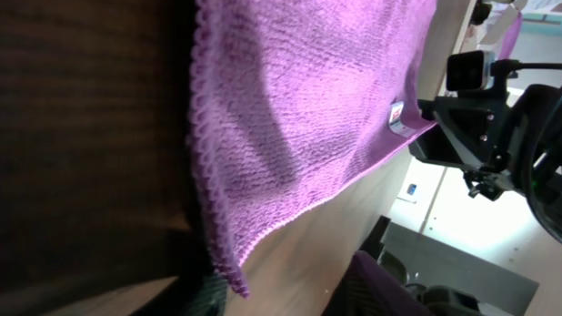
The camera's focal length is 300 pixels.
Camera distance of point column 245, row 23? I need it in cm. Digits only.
6.6
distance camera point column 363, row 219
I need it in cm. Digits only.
37.0
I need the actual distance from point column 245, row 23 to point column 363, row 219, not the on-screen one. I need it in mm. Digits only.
342
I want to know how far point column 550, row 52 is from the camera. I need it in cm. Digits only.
245.5
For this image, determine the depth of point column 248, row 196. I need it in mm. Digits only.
90
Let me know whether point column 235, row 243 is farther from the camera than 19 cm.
No
